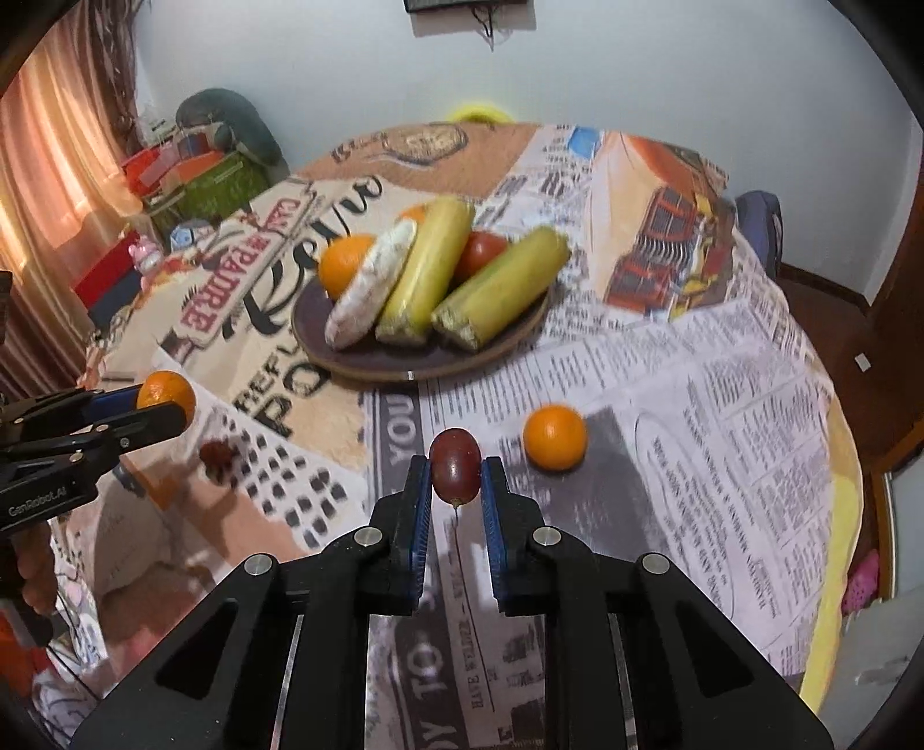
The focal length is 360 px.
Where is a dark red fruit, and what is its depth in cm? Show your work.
Pixel: (454, 452)
Edges: (455, 428), (455, 506)
Size in pixels = 506 - 428 = 78 px
True size: about 2.7 cm
Depth = focal length * true size / size in pixels = 360 * 2.7 / 78 = 12.5 cm
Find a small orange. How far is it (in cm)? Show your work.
Pixel: (553, 433)
Edges: (555, 404), (555, 470)
Size in pixels = 470 - 404 = 66 px
True size: about 3.3 cm
Depth = focal length * true size / size in pixels = 360 * 3.3 / 66 = 18.0 cm
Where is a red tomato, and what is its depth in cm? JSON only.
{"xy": [485, 246], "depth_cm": 24.1}
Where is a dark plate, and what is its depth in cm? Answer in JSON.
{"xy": [367, 360], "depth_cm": 22.3}
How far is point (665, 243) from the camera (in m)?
0.285
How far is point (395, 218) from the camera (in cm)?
37.4
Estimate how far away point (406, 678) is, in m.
0.116
